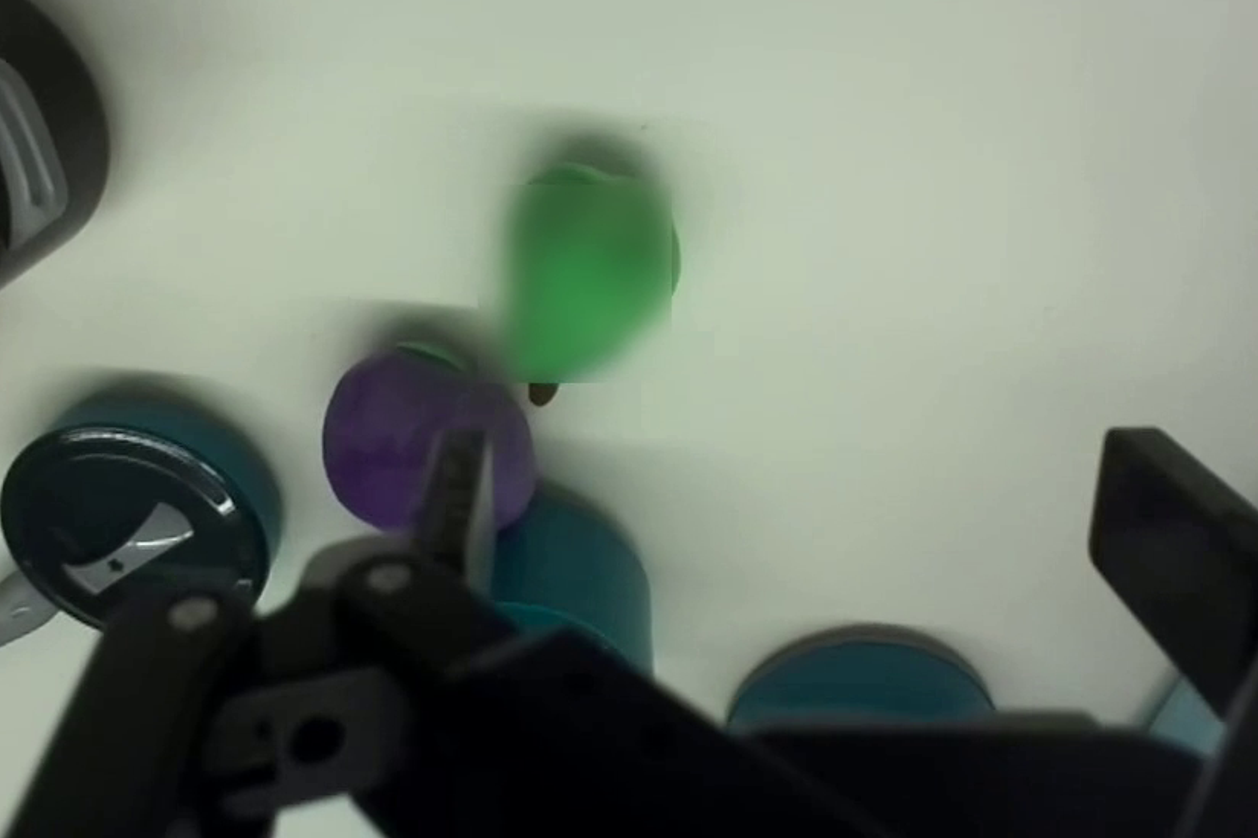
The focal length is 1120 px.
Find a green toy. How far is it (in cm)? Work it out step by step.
Pixel: (591, 255)
Opposite edges: (592, 368), (596, 168)
Apparent span = √((596 - 592)² + (368 - 168)²) = 200 px
Real span ≈ 7.0 cm
Depth = focal length · real span / apparent span = 1120 · 7.0 / 200 = 39.2 cm
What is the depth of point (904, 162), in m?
0.410
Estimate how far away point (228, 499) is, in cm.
45.1
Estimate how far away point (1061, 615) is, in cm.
50.2
